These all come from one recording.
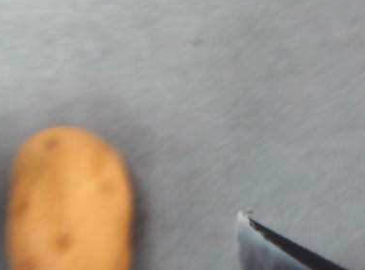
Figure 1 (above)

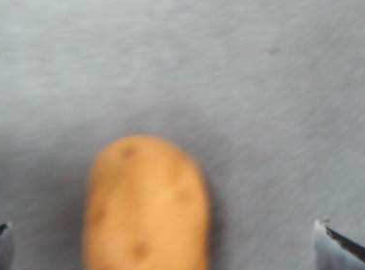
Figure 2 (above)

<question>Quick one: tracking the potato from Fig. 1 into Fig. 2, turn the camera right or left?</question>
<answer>Right.</answer>
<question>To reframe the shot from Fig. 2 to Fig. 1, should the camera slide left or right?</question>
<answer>Right.</answer>
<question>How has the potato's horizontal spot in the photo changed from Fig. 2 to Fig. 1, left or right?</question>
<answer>Left.</answer>
